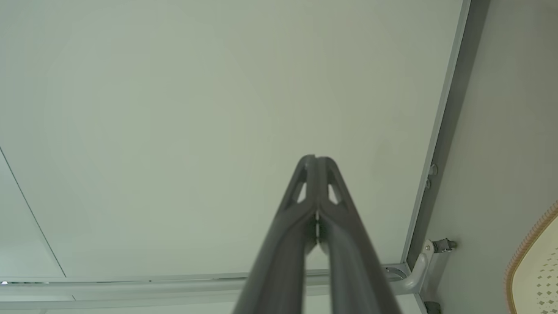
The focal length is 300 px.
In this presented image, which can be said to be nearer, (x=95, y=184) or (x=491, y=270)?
(x=491, y=270)

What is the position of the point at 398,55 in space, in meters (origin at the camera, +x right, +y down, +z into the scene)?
(0.287, -0.244, 0.684)

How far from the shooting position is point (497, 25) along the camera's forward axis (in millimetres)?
629

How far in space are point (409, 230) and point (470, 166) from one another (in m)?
0.321

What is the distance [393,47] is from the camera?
675 millimetres

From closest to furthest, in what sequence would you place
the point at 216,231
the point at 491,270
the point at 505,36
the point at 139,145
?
1. the point at 505,36
2. the point at 491,270
3. the point at 139,145
4. the point at 216,231

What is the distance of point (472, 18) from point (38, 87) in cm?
104.9

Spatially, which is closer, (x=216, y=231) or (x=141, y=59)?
(x=141, y=59)

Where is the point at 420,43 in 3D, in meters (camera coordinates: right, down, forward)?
(0.333, -0.269, 0.665)

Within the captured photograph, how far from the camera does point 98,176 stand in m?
0.896

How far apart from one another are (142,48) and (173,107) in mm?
154

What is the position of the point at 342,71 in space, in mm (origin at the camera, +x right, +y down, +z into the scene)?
(155, -208, 712)

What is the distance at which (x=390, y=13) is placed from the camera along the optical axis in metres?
0.635

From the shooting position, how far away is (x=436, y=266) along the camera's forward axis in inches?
38.03

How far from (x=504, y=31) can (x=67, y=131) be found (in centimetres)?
110.2

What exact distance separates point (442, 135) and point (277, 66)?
512 mm

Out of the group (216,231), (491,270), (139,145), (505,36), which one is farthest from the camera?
(216,231)

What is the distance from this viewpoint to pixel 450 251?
0.882 meters

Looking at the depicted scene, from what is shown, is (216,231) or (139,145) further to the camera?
(216,231)

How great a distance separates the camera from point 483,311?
0.731 meters

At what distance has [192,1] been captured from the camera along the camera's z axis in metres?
0.649

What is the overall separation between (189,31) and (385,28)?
44.8 cm

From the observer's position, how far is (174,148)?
84.2 centimetres
